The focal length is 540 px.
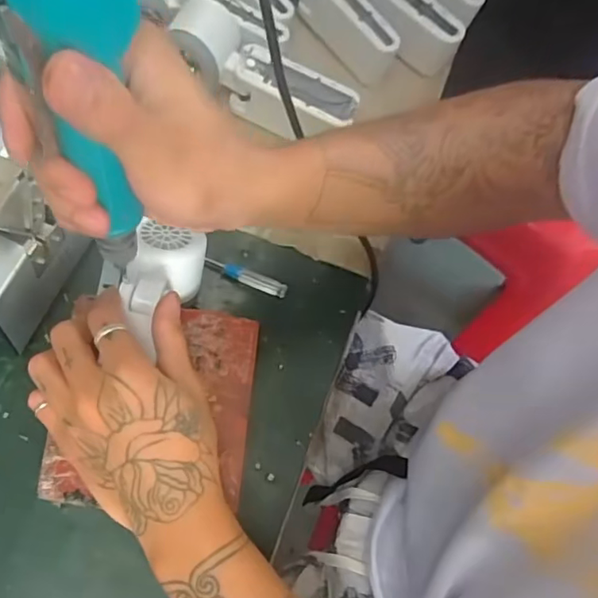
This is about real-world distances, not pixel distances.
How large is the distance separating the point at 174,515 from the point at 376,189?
0.220 metres

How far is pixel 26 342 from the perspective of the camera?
379 mm

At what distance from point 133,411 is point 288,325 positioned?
0.192 metres

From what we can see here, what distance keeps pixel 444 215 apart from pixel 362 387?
0.848ft

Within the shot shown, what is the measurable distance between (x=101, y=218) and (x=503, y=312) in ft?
2.251

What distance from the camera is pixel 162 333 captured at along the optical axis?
32.9cm

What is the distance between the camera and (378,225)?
1.233 ft

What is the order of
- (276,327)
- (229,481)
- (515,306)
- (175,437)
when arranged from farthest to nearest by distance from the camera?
(515,306) → (276,327) → (229,481) → (175,437)

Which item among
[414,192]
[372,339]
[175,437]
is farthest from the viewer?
[372,339]

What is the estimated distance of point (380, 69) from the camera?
56.0cm

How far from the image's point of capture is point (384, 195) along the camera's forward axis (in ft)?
1.176

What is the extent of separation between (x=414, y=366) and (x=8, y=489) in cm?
43.1

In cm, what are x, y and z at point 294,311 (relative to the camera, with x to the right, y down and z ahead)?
(-0.7, 1.3, 44.9)

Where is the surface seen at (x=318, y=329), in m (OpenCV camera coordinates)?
(0.012, 0.027, 0.452)

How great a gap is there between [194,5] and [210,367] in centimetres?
31.6

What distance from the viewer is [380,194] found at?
35.7 cm

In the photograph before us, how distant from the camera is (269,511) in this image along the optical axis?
14.57 inches

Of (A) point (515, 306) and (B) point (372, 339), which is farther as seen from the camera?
(A) point (515, 306)

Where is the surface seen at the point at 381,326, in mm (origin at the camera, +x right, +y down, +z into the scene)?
(85, 37, 640)

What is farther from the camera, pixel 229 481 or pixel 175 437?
pixel 229 481

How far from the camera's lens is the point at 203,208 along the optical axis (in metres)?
0.273

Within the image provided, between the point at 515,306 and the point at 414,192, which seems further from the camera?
the point at 515,306

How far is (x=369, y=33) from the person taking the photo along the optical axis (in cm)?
53.2
